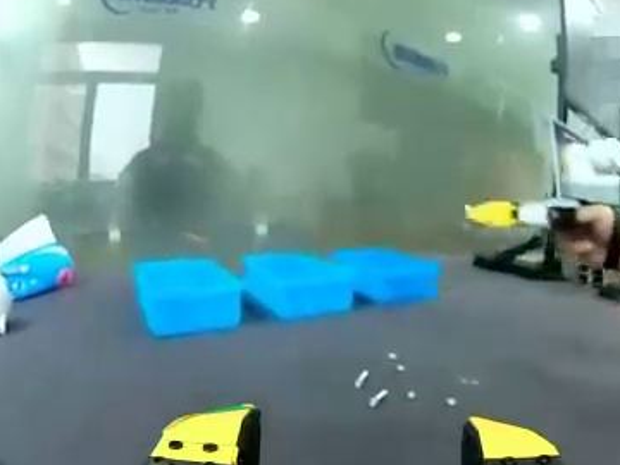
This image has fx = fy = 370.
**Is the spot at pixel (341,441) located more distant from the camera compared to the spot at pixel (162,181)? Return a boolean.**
false

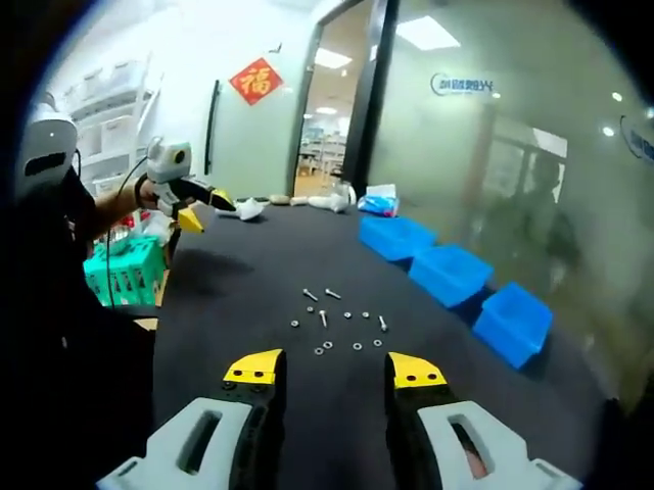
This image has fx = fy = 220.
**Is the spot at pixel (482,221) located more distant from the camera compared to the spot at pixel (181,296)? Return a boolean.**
true

